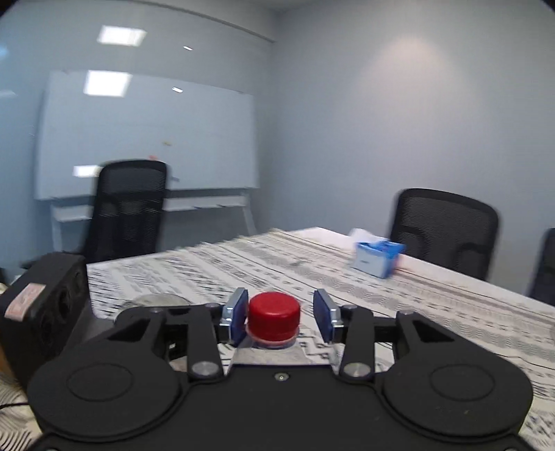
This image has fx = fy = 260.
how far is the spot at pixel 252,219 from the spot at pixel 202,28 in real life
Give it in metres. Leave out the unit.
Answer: 1.879
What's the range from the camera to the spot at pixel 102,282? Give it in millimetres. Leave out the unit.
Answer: 459
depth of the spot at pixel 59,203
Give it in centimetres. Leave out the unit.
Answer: 123.5
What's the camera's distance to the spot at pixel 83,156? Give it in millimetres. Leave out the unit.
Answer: 1287
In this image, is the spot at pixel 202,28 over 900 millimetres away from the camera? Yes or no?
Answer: yes
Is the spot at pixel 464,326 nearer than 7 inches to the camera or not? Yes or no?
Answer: no
